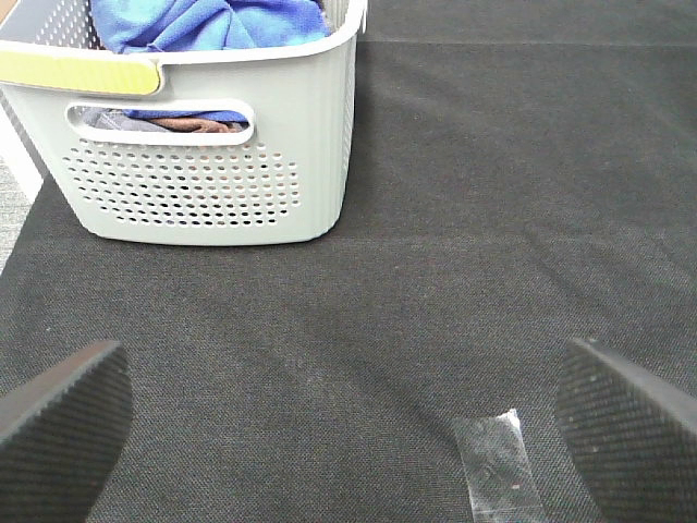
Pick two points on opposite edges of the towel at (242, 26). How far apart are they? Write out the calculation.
Real size ≈ 23.2 cm
Opposite edges: (95, 26), (327, 26)
Size in the image = 327 − 95 = 232 px
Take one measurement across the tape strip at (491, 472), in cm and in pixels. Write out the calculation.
Real size ≈ 4.4 cm
Opposite edges: (466, 479), (531, 463)
Size in the image = √((531 − 466)² + (479 − 463)²) = 67 px
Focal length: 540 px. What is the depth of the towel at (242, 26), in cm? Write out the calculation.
Distance from the camera = focal length × real size / size in the image = 540 × 23.2 / 232 = 54.0 cm
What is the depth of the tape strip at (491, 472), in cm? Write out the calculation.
Distance from the camera = focal length × real size / size in the image = 540 × 4.4 / 67 = 35.5 cm
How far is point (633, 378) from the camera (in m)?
0.10
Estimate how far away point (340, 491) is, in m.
0.34
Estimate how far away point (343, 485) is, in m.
0.34
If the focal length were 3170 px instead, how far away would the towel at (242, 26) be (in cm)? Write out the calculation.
Distance from the camera = focal length × real size / size in the image = 3170 × 23.2 / 232 = 317.0 cm
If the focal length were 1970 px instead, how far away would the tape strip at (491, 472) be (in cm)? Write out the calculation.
Distance from the camera = focal length × real size / size in the image = 1970 × 4.4 / 67 = 129.4 cm
